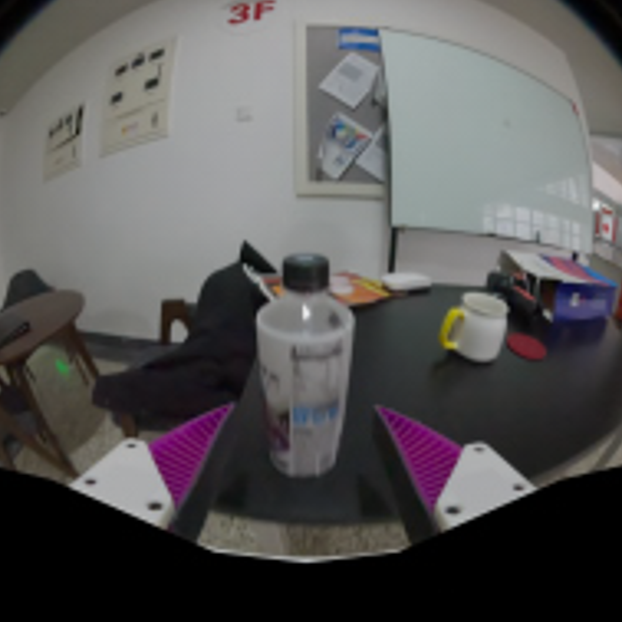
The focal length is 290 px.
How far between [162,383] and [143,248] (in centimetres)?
122.2

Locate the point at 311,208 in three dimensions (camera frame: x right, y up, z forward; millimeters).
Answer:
(1, 503, 1362)

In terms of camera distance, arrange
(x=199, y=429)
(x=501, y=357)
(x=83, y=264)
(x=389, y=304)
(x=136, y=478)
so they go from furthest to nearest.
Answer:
1. (x=83, y=264)
2. (x=389, y=304)
3. (x=501, y=357)
4. (x=199, y=429)
5. (x=136, y=478)

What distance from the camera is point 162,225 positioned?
1424 millimetres

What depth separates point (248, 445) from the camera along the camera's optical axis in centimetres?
26.4

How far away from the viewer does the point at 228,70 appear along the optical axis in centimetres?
105.1

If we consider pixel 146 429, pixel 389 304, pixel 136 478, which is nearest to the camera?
pixel 136 478

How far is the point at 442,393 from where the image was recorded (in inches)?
13.18

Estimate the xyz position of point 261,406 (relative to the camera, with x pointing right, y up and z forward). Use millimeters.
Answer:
(-57, -111, 320)

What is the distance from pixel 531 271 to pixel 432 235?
0.792 metres

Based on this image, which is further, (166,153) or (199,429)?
(166,153)

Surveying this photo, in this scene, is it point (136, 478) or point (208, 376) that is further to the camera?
point (208, 376)

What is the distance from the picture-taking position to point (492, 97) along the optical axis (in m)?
0.735

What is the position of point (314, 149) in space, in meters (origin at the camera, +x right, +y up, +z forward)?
(0.018, 0.767, 1.221)

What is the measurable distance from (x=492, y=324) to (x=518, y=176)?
93.5cm

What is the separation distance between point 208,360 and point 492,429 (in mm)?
588

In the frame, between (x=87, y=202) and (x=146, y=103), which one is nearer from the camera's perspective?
(x=146, y=103)

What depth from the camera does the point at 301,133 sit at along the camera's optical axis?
1.188 metres

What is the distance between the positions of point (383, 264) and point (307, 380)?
1356 millimetres

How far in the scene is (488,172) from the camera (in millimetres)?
849

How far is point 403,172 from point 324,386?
930 mm

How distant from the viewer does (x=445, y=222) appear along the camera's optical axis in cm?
92.5

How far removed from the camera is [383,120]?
3.716 feet
